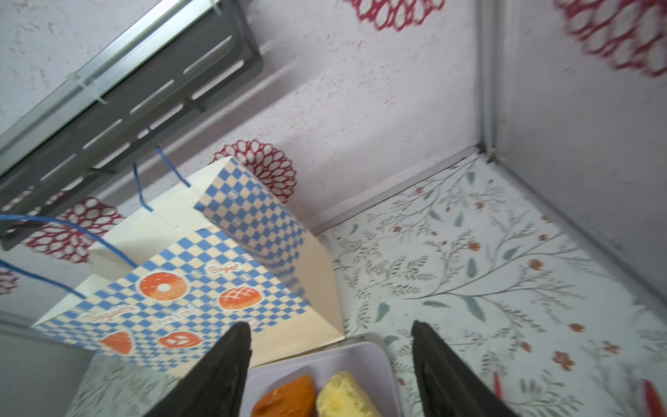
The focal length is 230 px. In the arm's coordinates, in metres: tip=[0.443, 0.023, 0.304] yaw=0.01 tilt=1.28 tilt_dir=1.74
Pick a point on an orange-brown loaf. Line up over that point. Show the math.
Orange-brown loaf: at (285, 397)
Where the gripper would land: (445, 405)
Error right in the picture ~ -0.213 m
Error up in the picture ~ 0.017 m
Picture right, in the arm's axes = (cos(yaw), sin(yaw)) = (cos(0.01), sin(0.01)) = (1.000, 0.010)
Picture up, in the arm's axes = (-sin(yaw), cos(yaw)) = (-0.010, 1.000)
Move = error right * picture right + error up * picture up = -0.213 * (1.000, 0.010) + 0.017 * (-0.010, 1.000) = (-0.213, 0.015) m
Goal = tip + move = (0.443, 0.023) + (-0.213, 0.015) = (0.230, 0.038) m
Distance to move = sqrt((-0.213)**2 + 0.015**2) = 0.214 m
Lined up to begin with (within 0.02 m)? 0.214 >= 0.02, so no
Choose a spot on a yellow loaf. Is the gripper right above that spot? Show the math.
Yellow loaf: at (343, 397)
Where the gripper would land: (445, 405)
Error right in the picture ~ -0.108 m
Error up in the picture ~ 0.008 m
Picture right, in the arm's axes = (cos(yaw), sin(yaw)) = (cos(0.01), sin(0.01)) = (1.000, 0.010)
Picture up, in the arm's axes = (-sin(yaw), cos(yaw)) = (-0.010, 1.000)
Move = error right * picture right + error up * picture up = -0.108 * (1.000, 0.010) + 0.008 * (-0.010, 1.000) = (-0.108, 0.007) m
Goal = tip + move = (0.443, 0.023) + (-0.108, 0.007) = (0.335, 0.030) m
Distance to move = sqrt((-0.108)**2 + 0.007**2) = 0.108 m
Lined up (within 0.02 m)? 0.108 >= 0.02, so no
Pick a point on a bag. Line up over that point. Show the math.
Bag: at (202, 275)
Where the gripper would land: (445, 405)
Error right in the picture ~ -0.180 m
Error up in the picture ~ 0.094 m
Picture right, in the arm's axes = (cos(yaw), sin(yaw)) = (cos(0.01), sin(0.01)) = (1.000, 0.010)
Picture up, in the arm's axes = (-sin(yaw), cos(yaw)) = (-0.010, 1.000)
Move = error right * picture right + error up * picture up = -0.180 * (1.000, 0.010) + 0.094 * (-0.010, 1.000) = (-0.181, 0.092) m
Goal = tip + move = (0.443, 0.023) + (-0.181, 0.092) = (0.262, 0.115) m
Distance to move = sqrt((-0.181)**2 + 0.092**2) = 0.203 m
Lined up to begin with (within 0.02 m)? 0.203 >= 0.02, so no
